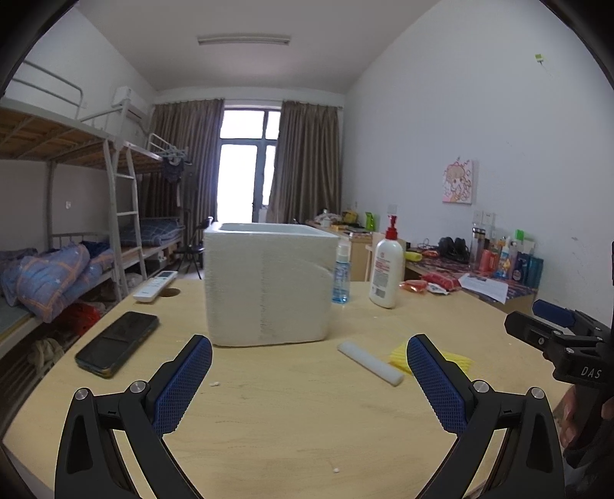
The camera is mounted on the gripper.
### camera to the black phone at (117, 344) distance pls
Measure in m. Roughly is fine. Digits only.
0.24

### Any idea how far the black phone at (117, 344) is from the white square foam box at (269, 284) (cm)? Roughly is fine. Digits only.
24

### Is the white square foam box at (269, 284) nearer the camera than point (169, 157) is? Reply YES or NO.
YES.

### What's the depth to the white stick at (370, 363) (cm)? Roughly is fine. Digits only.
29

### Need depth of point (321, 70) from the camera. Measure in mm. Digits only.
2623

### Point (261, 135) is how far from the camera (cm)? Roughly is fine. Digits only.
344

